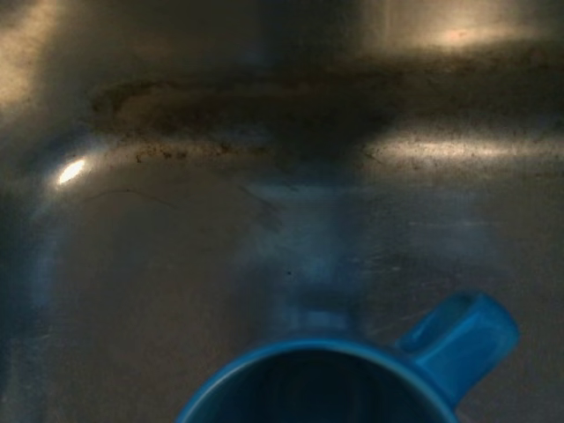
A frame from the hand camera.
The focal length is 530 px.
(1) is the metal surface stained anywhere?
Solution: yes, there are brownish stains
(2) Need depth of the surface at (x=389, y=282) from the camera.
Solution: Looks like 146 mm.
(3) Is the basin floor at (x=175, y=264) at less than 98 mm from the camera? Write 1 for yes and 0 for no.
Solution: 0
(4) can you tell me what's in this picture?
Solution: a blue mug with its handle pointing to the upper right sits on a shiny, stained metal surface that looks like the inside of a sink.
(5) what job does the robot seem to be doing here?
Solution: probably picking up or placing a mug
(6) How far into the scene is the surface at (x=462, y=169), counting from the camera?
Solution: Close to 145 mm.
